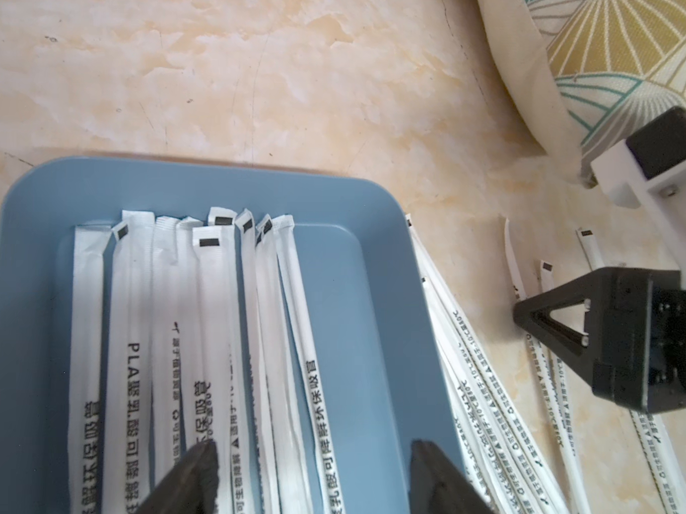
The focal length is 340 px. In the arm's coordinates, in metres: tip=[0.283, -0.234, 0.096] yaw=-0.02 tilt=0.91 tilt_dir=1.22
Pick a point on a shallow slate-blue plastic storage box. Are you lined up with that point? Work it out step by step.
Shallow slate-blue plastic storage box: at (388, 407)
Where the gripper would land, going straight down: (249, 441)
Error right in the image ≈ 0.082 m
Error up in the image ≈ 0.015 m
Image right, in the arm's axes = (cos(yaw), sin(yaw)) = (cos(-0.02), sin(-0.02)) = (1.000, -0.020)
Image up, in the arm's axes = (-sin(yaw), cos(yaw)) = (0.020, 1.000)
Move = error right × image right + error up × image up = 0.082 × (1.000, -0.020) + 0.015 × (0.020, 1.000) = (0.082, 0.013) m
Target = tip + move = (0.283, -0.234) + (0.082, 0.013) = (0.365, -0.221) m
Length of the move = √(0.082² + 0.013²) = 0.083 m
Lined up (within 0.02 m)? 0.083 ≥ 0.02, so no
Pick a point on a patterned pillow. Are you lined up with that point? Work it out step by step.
Patterned pillow: at (657, 40)
Where the gripper would land, going straight down: (249, 441)
Error right in the image ≈ 0.220 m
Error up in the image ≈ 0.215 m
Image right, in the arm's axes = (cos(yaw), sin(yaw)) = (cos(-0.02), sin(-0.02)) = (1.000, -0.020)
Image up, in the arm's axes = (-sin(yaw), cos(yaw)) = (0.020, 1.000)
Move = error right × image right + error up × image up = 0.220 × (1.000, -0.020) + 0.215 × (0.020, 1.000) = (0.224, 0.211) m
Target = tip + move = (0.283, -0.234) + (0.224, 0.211) = (0.507, -0.023) m
Length of the move = √(0.224² + 0.211²) = 0.308 m
Lined up (within 0.02 m)? 0.308 ≥ 0.02, so no
